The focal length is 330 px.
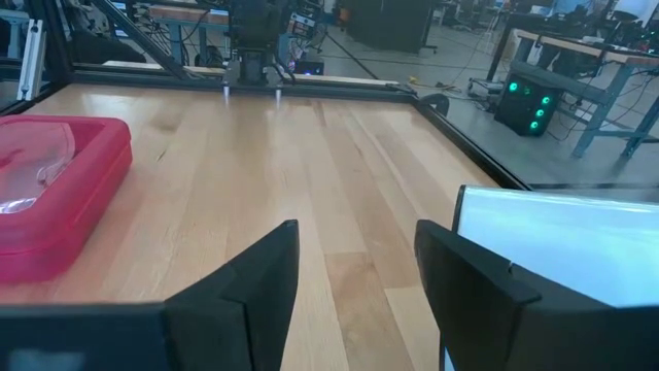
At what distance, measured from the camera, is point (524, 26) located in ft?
11.76

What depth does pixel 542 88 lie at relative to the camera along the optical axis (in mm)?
3119

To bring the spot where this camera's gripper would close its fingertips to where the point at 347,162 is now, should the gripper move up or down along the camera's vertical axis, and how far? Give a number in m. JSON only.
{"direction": "up", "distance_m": 0.051}

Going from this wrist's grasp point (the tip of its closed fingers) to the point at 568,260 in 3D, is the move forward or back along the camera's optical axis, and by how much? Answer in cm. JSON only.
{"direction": "forward", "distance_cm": 4.4}

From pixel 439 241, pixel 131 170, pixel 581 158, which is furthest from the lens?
pixel 581 158

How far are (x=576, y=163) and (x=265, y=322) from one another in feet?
11.33

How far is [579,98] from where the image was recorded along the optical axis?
3040 mm

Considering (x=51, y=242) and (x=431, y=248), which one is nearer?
(x=431, y=248)

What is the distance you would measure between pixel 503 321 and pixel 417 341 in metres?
0.22

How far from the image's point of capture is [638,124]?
301.4cm

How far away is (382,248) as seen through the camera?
0.34 metres

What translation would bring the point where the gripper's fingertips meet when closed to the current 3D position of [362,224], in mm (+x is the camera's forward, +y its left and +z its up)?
(267, -28, -26)

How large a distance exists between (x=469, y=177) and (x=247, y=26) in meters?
0.48

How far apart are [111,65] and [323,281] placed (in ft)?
2.27

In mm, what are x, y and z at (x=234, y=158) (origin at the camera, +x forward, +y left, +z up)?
(465, 130, 36)

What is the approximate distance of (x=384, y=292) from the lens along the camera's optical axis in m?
0.30

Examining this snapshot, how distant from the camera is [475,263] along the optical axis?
2.94 inches

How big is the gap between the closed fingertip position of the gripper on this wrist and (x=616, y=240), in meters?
0.13

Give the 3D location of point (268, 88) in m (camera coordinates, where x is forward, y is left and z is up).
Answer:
(0.706, 0.126, 0.203)

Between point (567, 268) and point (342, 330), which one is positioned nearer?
point (567, 268)

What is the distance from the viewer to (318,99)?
2.353 feet

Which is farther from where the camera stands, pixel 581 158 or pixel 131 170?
pixel 581 158

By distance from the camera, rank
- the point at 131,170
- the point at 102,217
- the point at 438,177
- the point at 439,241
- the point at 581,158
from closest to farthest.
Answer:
1. the point at 439,241
2. the point at 102,217
3. the point at 131,170
4. the point at 438,177
5. the point at 581,158

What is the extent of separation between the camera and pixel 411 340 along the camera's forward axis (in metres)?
0.26

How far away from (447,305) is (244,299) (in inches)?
2.07

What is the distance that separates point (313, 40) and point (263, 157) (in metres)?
0.24

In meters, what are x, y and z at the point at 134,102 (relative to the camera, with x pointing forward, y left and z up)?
(0.589, 0.344, 0.145)
